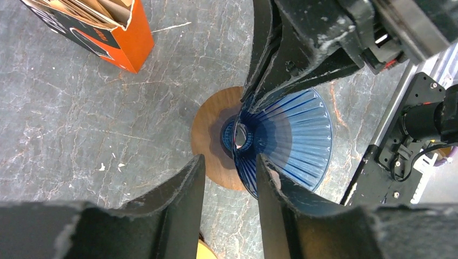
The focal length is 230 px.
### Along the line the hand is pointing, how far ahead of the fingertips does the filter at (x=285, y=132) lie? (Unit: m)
0.047 m

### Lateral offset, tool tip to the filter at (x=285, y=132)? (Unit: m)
right: 0.048 m

